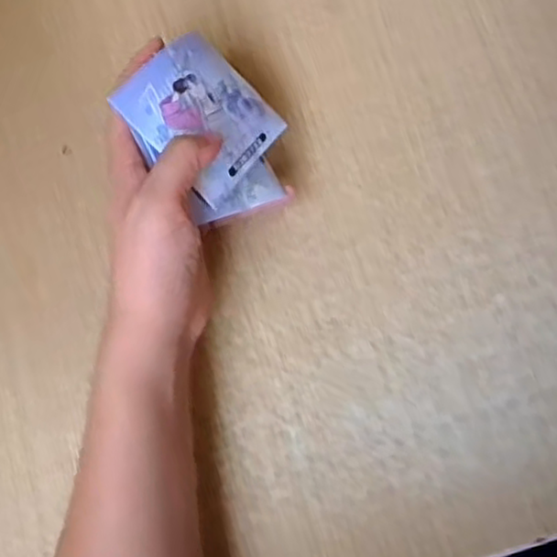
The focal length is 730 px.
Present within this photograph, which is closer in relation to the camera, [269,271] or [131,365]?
[131,365]

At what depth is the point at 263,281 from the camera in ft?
1.554

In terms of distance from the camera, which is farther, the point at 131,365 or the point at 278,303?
the point at 278,303

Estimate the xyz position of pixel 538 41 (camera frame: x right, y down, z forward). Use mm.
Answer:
(182, -167, 517)

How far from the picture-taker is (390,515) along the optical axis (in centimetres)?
45.7

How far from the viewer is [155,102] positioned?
403mm

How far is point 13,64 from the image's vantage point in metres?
0.484

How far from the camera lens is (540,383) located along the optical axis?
484mm

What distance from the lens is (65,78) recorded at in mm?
483

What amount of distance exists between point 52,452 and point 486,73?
38.0 centimetres

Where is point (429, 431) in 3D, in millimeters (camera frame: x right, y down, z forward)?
(91, 92, 469)

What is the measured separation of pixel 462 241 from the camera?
49.4cm

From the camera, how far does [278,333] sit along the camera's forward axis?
46.9cm

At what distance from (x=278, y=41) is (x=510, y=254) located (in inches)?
8.36

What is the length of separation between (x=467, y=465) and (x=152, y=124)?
280mm

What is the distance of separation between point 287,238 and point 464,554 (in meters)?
0.215

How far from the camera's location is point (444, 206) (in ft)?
1.626

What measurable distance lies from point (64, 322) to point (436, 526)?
0.257 metres

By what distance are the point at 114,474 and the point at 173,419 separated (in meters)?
0.042

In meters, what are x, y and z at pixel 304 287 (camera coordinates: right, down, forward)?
(0.016, 0.005, 0.476)

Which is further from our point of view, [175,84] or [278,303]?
[278,303]
